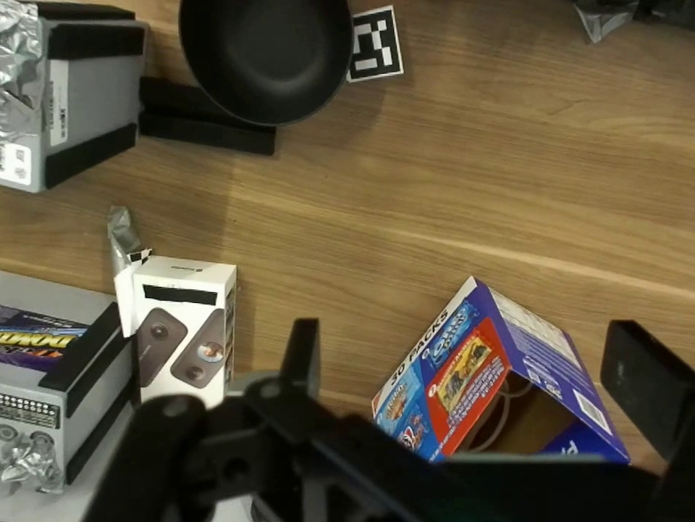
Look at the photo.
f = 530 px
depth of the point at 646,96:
58.0 cm
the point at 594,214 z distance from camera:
63.9 cm
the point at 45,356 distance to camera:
59.6 cm
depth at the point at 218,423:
11.2 cm
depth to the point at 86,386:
59.9 cm
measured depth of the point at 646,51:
56.2 cm
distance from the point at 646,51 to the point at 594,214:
18.5 cm
